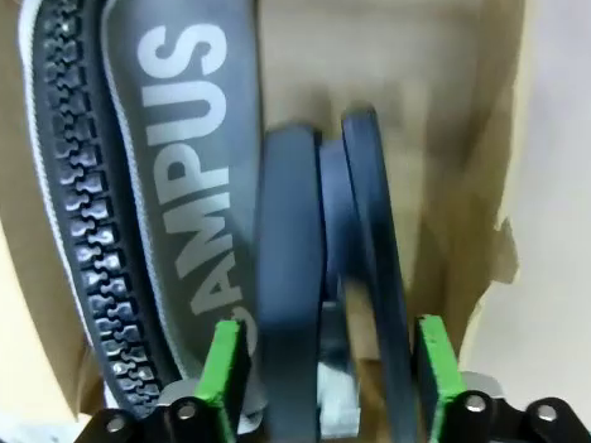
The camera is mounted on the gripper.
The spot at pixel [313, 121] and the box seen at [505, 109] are 4 inches apart.
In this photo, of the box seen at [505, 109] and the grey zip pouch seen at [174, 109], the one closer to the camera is the box.
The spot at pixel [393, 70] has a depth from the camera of 7 inches.
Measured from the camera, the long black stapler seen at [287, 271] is 6 inches away.
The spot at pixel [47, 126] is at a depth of 5 inches.
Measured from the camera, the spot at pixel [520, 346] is 10 inches away.
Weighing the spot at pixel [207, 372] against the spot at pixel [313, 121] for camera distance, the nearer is the spot at pixel [207, 372].
